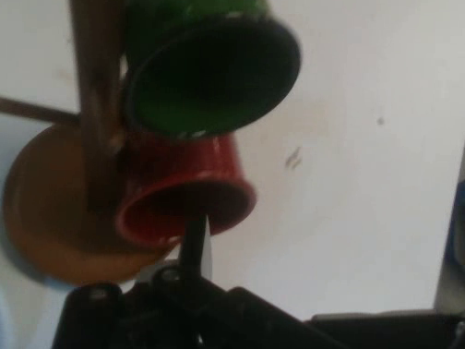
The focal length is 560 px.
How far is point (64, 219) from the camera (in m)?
0.437
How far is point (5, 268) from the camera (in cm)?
43.2
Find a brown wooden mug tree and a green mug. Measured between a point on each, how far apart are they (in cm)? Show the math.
Brown wooden mug tree: at (64, 183), depth: about 45.0 cm
Green mug: at (213, 63), depth: about 32.2 cm
Offset across the image: about 14.8 cm
Depth offset = 45.0 - 32.2 = 12.8 cm
Total distance = sqrt(offset across the image^2 + depth offset^2) = sqrt(14.8^2 + 12.8^2) = 19.6 cm
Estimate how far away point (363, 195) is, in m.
0.515
